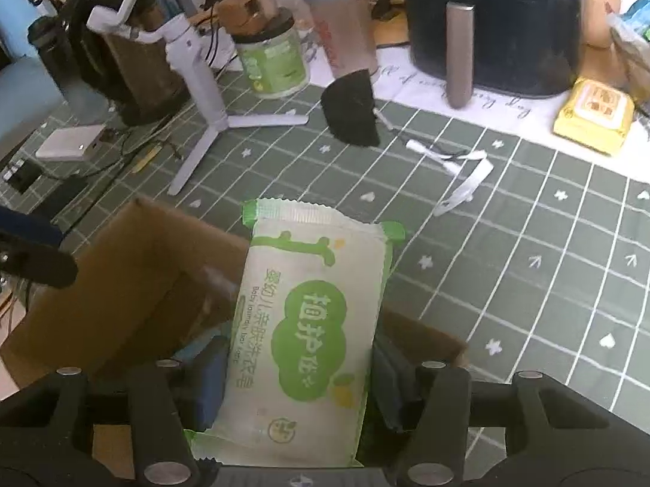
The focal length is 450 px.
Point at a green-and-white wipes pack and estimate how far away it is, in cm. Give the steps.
Position in the image: (318, 266)
Edges: (233, 326), (371, 348)
Span in the image = √((371 − 233)² + (348 − 326)²) = 140 px
Real span ≈ 4.0 cm
Depth = focal length × real span / span in the image = 450 × 4.0 / 140 = 12.9 cm
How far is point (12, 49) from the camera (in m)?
3.561
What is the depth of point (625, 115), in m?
0.435
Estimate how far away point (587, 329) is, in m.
0.331
